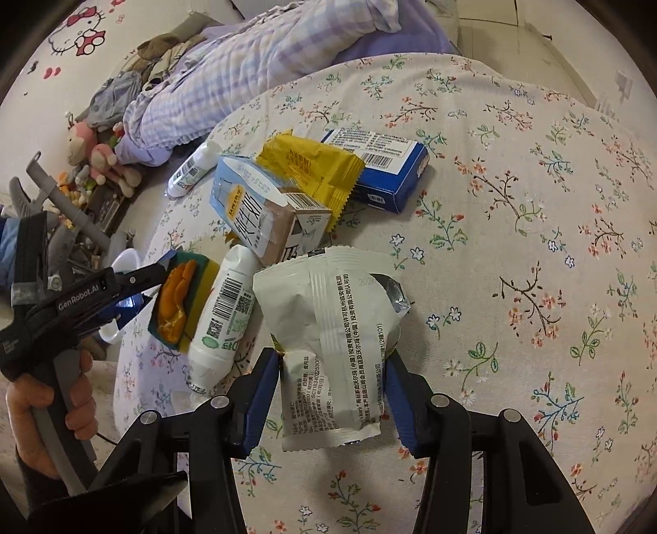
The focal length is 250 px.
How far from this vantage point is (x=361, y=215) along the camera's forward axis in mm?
184

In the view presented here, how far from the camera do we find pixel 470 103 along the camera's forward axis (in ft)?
0.59

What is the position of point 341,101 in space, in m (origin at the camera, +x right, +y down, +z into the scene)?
(0.013, -0.223, 0.240)

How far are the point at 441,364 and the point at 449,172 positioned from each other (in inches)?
5.68

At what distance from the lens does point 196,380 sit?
15.9 cm

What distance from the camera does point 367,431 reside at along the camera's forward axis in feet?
0.32

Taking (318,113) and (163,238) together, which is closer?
(318,113)

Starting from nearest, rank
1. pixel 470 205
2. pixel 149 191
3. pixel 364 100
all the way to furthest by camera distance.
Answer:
pixel 470 205, pixel 364 100, pixel 149 191

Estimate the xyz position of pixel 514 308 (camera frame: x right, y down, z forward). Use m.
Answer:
(0.114, 0.012, 0.127)

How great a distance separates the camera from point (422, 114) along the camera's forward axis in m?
0.19

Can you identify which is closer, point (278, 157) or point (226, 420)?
point (226, 420)

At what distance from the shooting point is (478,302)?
13.7cm

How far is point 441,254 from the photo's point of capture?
0.506 ft

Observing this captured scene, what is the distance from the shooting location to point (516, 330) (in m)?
0.12

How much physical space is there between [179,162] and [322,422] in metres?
1.55

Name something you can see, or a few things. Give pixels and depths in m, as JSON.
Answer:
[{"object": "squashed white bottle", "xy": [223, 321], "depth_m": 0.163}, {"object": "milk carton", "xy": [263, 214], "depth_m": 0.155}, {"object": "yellow wrapper", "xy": [311, 164], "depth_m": 0.171}, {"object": "floral tablecloth", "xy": [513, 246], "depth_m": 0.138}, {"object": "blue-and-white box", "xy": [381, 164], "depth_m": 0.163}, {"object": "crumpled white snack bag", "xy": [328, 321], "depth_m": 0.104}]

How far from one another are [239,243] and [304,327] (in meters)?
0.15

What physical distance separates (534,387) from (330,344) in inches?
5.06
